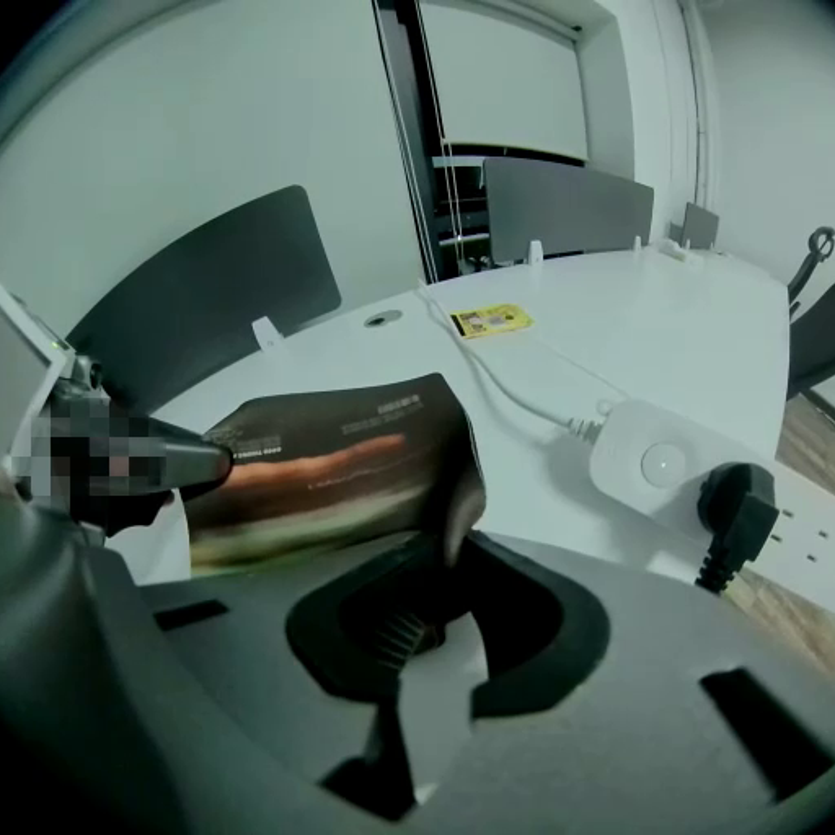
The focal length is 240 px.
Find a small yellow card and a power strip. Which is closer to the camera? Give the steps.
Small yellow card: pixel (491, 320), depth ≈ 30.8 cm
Power strip: pixel (654, 462), depth ≈ 9.7 cm
Compare the depths: 9.7 < 30.8
Closer to the camera: power strip
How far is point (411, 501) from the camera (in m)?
0.138
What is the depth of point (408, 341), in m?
0.310
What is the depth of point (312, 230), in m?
0.327
